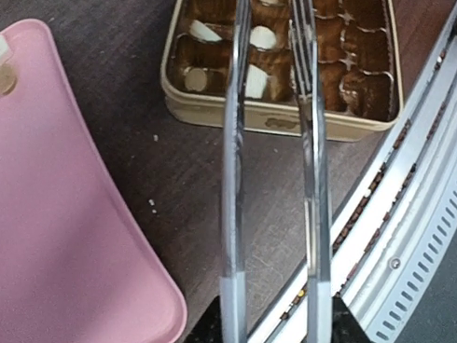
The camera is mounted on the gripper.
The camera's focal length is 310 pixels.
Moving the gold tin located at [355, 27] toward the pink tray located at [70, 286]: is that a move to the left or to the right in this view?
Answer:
left
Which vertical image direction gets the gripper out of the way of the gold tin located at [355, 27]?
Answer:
down
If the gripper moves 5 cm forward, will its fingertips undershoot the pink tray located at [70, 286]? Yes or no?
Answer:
yes
